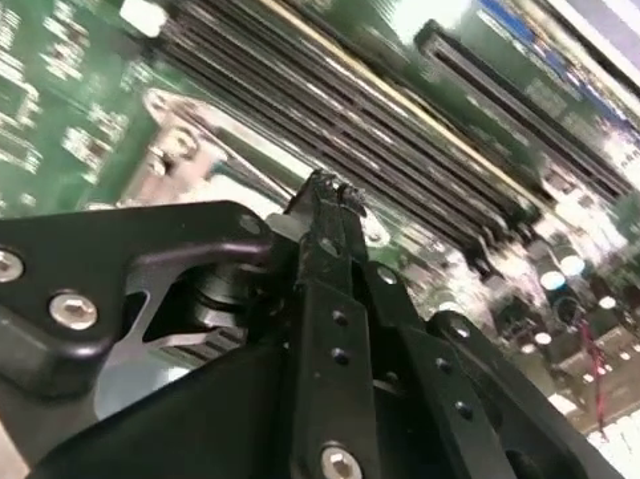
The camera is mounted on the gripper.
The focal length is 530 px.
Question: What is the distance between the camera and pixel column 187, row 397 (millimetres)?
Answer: 70 millimetres.

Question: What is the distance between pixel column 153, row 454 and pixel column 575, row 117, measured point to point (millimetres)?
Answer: 169 millimetres.

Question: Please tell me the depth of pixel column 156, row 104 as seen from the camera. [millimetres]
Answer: 175 millimetres.

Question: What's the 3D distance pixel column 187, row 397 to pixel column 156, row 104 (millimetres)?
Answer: 131 millimetres.

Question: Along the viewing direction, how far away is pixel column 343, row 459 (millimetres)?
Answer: 65 millimetres.

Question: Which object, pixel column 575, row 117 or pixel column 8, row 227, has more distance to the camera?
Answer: Pixel column 575, row 117.

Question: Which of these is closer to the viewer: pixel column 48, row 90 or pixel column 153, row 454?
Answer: Pixel column 153, row 454.

